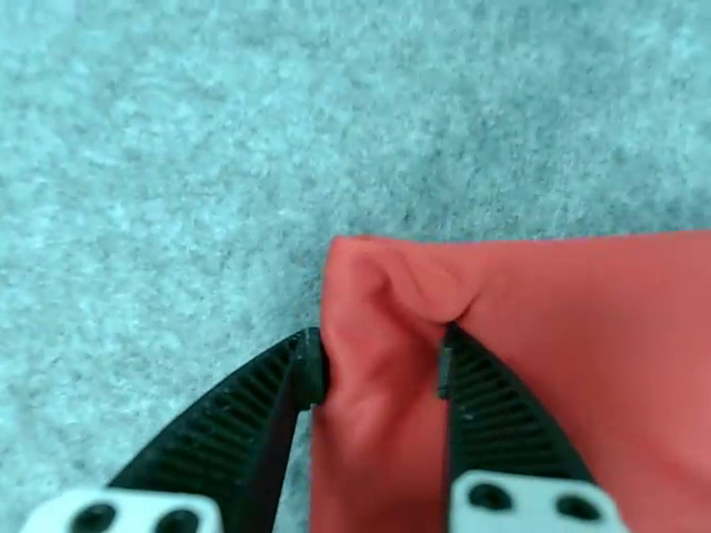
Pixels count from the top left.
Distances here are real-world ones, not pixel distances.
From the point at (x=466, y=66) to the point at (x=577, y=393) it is 8 centimeters.
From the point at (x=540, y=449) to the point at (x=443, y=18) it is 9 centimeters.
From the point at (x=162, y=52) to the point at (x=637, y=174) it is 12 centimeters.
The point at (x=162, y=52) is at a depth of 12 centimeters.
